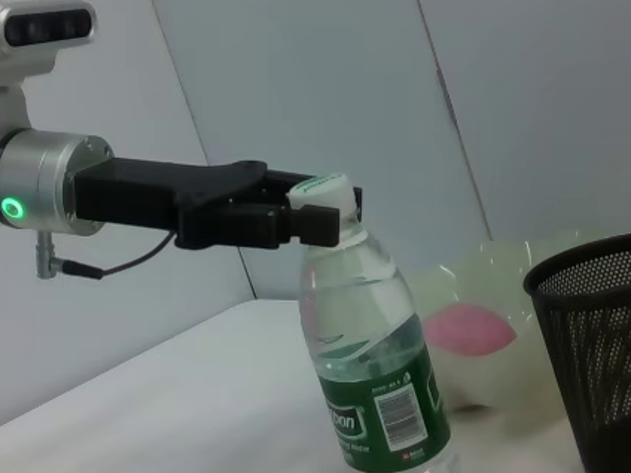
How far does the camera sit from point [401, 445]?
approx. 464 millimeters
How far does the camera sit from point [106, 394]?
approx. 873 millimeters
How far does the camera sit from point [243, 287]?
approx. 1056 millimeters
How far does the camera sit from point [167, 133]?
approx. 997 millimeters
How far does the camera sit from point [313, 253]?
approx. 467 millimeters
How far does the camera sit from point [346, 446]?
approx. 491 millimeters
